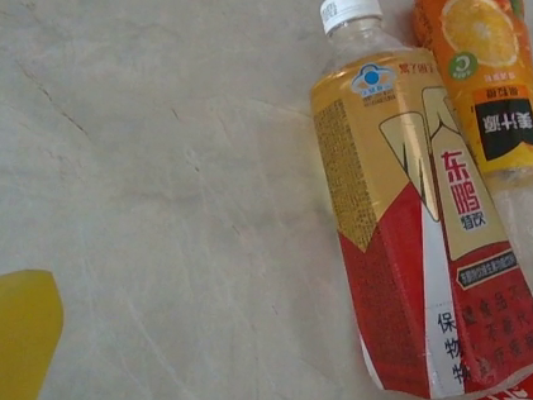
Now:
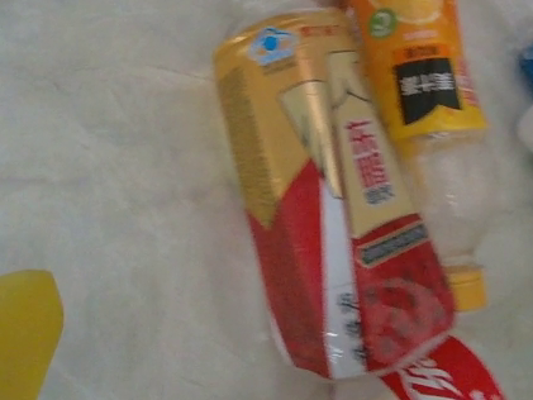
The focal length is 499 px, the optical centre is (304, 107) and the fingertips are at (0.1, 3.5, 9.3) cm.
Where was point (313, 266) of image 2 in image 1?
[413, 284]
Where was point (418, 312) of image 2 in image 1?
[512, 337]
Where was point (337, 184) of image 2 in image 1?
[435, 207]
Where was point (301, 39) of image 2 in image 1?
[399, 75]
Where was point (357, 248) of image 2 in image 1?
[455, 270]
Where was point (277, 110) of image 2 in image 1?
[378, 138]
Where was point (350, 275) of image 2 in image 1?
[449, 295]
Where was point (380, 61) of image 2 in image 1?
[462, 100]
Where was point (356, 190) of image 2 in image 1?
[453, 215]
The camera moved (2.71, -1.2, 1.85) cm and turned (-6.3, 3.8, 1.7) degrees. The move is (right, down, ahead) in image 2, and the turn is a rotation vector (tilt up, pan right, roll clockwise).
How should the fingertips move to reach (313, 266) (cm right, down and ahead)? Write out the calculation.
Match in image 1: (413, 284)
Lens distortion: small
With the camera's turn undone = (413, 284) rotated by (6.3, -3.8, -1.7) degrees = (380, 220)
Shift in x = 380 − 313 = 67 px
Pixels from centre = 380 − 304 = 76 px
Depth = (focal length × move right − pixels from centre × move ahead) ÷ shift = (499 × 2.71 − 76 × 1.85) ÷ 67 = (1352.29 − 140.6) ÷ 67 = 1211.69 ÷ 67 = 18.1 cm
Right of the camera = (x − centre x) × depth ÷ focal length = (313 − 304) × 18.1 ÷ 499 = 0.3 cm
Down from the camera = (y − centre y) × depth ÷ focal length = (266 − 107) × 18.1 ÷ 499 = 5.8 cm
Offset = (right, down, depth) − fingertips = (0.3, 5.8, 18.1) − (0.1, 3.5, 9.3) = (0.2, 2.3, 8.8) cm
Is that point where the fingertips would close? no
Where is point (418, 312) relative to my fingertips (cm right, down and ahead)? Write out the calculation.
Match in image 1: (512, 337)
Lens distortion: small
With the camera's turn undone = (512, 337) rotated by (6.3, -3.8, -1.7) degrees = (472, 263)
Shift in x = 472 − 418 = 54 px
Pixels from centre = 472 − 304 = 168 px
Depth = (focal length × move right − pixels from centre × move ahead) ÷ shift = (499 × 2.71 − 168 × 1.85) ÷ 54 = (1352.29 − 310.8) ÷ 54 = 1041.49 ÷ 54 = 19.3 cm
Right of the camera = (x − centre x) × depth ÷ focal length = (418 − 304) × 19.3 ÷ 499 = 4.4 cm
Down from the camera = (y − centre y) × depth ÷ focal length = (312 − 107) × 19.3 ÷ 499 = 7.9 cm
Offset = (right, down, depth) − fingertips = (4.4, 7.9, 19.3) − (0.1, 3.5, 9.3) = (4.3, 4.4, 10.0) cm
Is that point where the fingertips would close? no
